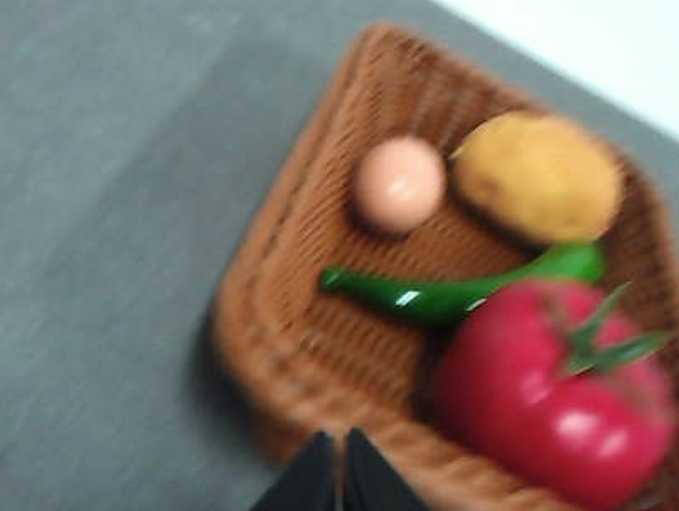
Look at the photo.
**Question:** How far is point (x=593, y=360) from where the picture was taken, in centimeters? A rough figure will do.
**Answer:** 26 cm.

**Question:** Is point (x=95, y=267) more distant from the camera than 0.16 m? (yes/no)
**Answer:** Yes.

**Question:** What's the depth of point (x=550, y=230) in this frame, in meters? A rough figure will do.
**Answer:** 0.40 m.

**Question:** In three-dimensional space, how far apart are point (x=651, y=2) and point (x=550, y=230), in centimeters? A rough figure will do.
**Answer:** 38 cm.

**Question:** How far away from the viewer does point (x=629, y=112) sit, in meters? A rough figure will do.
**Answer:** 0.74 m.

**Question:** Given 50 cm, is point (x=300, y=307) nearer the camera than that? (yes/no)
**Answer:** Yes.

